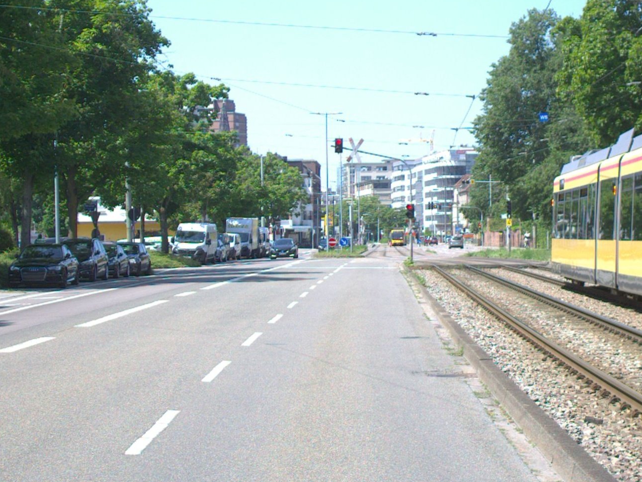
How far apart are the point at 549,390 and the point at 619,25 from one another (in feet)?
204

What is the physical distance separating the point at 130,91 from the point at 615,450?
5711cm

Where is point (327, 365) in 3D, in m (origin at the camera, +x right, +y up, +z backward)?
(0.08, -1.48, -20.46)

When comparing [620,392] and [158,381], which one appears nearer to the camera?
[620,392]

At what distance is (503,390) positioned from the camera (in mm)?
17223

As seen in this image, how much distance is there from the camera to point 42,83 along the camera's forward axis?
56393 millimetres

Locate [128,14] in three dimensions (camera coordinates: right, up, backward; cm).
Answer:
(-731, 852, -6485)

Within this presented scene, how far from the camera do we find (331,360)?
21.3m

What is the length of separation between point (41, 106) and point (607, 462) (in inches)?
1871

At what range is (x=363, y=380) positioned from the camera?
1859cm

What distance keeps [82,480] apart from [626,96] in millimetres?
66146

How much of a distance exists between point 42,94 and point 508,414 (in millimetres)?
42764

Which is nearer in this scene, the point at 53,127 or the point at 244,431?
the point at 244,431

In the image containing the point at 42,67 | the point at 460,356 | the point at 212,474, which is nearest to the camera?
the point at 212,474

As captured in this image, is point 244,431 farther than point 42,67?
No

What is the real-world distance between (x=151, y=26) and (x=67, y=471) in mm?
57169

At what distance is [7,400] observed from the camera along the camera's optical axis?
1566 centimetres

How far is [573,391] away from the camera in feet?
55.1

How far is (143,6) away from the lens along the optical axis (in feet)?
217

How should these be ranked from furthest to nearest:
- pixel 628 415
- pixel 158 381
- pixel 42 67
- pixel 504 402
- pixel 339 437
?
1. pixel 42 67
2. pixel 158 381
3. pixel 504 402
4. pixel 628 415
5. pixel 339 437

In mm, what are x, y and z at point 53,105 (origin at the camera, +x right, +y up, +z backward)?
(-8642, 4341, -55033)

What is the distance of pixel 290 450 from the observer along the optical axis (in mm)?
12244

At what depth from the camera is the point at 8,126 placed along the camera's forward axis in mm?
55774
